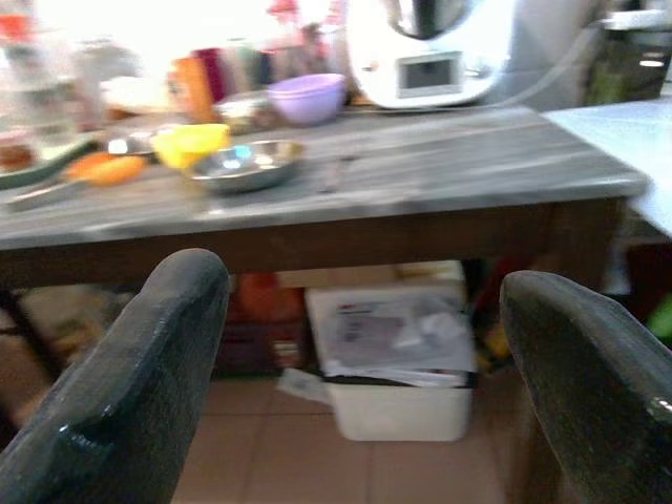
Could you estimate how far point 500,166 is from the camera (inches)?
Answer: 20
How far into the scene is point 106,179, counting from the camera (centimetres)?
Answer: 65
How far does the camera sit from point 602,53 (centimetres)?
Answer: 89
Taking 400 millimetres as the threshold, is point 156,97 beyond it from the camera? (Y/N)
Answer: Y
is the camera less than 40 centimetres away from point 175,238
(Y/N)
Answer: N
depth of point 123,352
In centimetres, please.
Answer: 6
